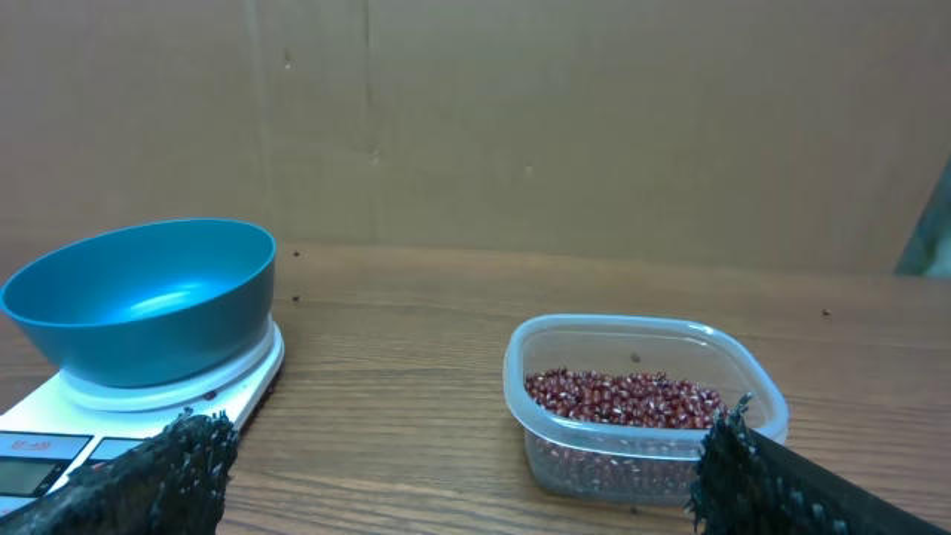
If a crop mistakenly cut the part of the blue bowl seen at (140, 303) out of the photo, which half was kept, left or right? right
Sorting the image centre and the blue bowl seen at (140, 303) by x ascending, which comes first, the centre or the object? the object
